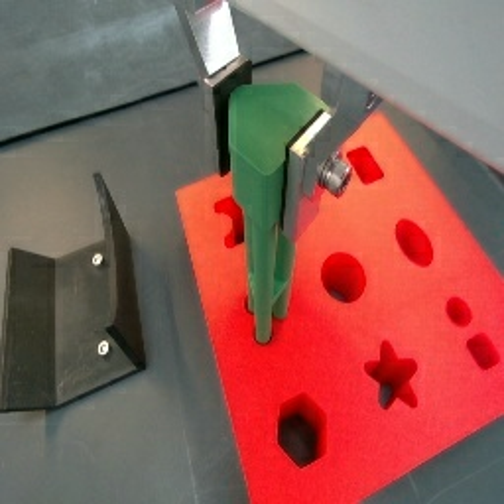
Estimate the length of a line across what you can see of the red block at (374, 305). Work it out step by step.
Physical size: about 22.8 cm
Edge pixels: (212, 346), (497, 275)
Size in the image = sqrt((497 - 212)^2 + (346 - 275)^2) = 294 px
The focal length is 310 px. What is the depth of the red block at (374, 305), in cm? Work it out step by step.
Depth = focal length * physical size / size in the image = 310 * 22.8 / 294 = 24.0 cm
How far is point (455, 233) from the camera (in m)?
0.26
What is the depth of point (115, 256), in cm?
25.5
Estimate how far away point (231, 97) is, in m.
0.14
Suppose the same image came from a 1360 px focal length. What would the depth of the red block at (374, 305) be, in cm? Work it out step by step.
Depth = focal length * physical size / size in the image = 1360 * 22.8 / 294 = 105.5 cm
